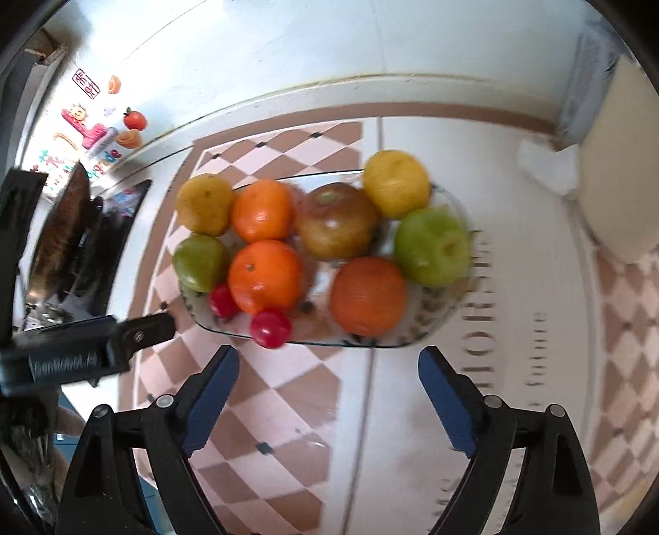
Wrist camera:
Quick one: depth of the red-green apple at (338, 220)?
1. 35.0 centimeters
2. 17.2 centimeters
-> 2. 17.2 centimeters
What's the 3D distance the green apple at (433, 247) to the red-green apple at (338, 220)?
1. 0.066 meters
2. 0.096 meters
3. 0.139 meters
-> 1. 0.066 meters
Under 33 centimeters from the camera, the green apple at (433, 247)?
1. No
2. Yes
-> 2. Yes
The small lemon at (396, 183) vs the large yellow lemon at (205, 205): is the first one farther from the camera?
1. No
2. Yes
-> 1. No
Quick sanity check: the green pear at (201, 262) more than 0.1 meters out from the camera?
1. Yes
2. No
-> 1. Yes
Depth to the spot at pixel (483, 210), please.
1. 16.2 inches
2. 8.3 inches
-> 2. 8.3 inches
